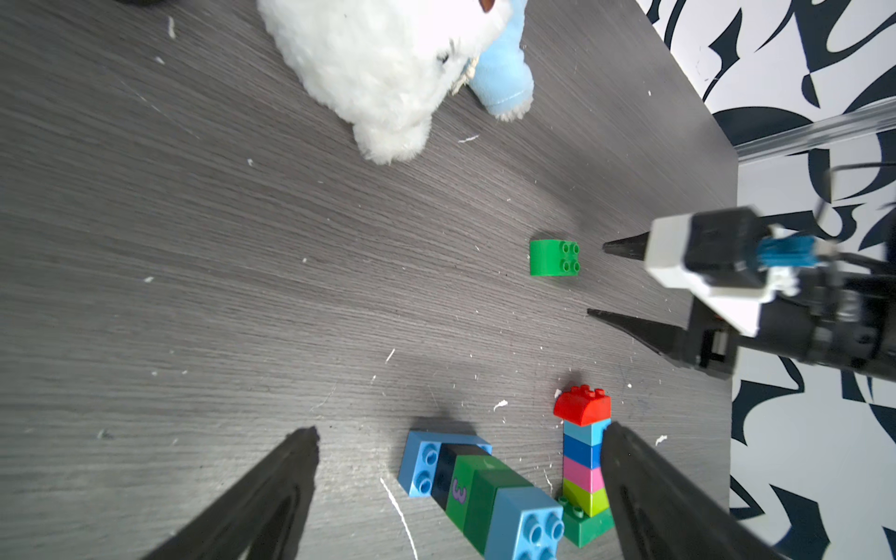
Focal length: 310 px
Considering only the light blue brick @ (589, 434) and the green brick @ (490, 481), is the light blue brick @ (589, 434) in the foreground or the background?
A: the foreground
B: the background
Answer:
B
If an ultrasonic sensor beside the lens pinged both, which echo would return first: the green brick @ (490, 481) or the light blue brick @ (589, 434)?
A: the light blue brick
B: the green brick
Answer:
B
